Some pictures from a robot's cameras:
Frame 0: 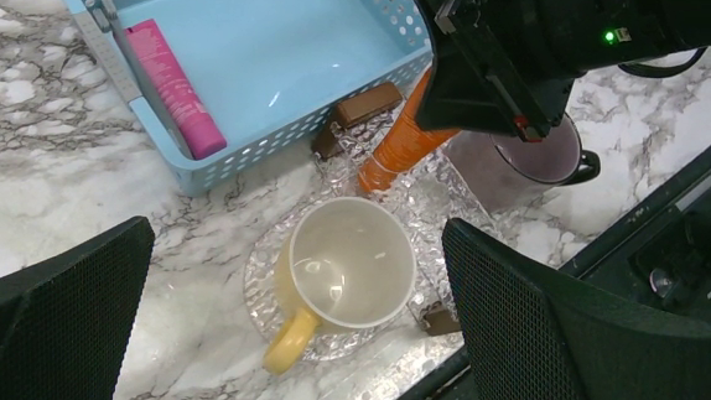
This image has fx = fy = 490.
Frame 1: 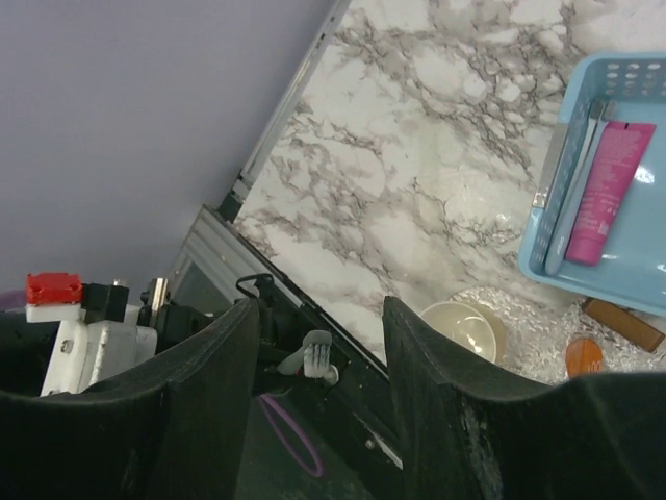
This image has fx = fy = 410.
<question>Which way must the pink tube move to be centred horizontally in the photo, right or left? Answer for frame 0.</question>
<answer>right</answer>
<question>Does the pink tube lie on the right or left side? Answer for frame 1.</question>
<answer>right</answer>
